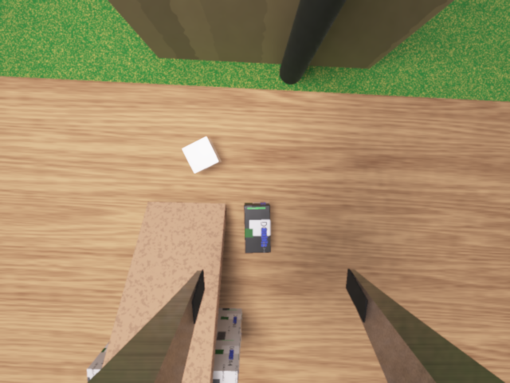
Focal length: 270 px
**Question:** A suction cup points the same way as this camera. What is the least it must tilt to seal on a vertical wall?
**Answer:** 84 deg.

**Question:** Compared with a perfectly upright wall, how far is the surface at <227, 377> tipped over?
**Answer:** 90 deg.

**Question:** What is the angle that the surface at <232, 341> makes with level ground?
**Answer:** 90 deg.

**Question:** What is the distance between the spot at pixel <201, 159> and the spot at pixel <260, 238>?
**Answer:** 10.8 centimeters.

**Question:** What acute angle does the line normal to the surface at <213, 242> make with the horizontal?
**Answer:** 50 deg.

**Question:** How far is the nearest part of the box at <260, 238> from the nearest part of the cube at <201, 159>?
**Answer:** 5.5 centimeters.

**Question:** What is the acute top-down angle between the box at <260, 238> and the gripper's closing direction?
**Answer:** 89 deg.

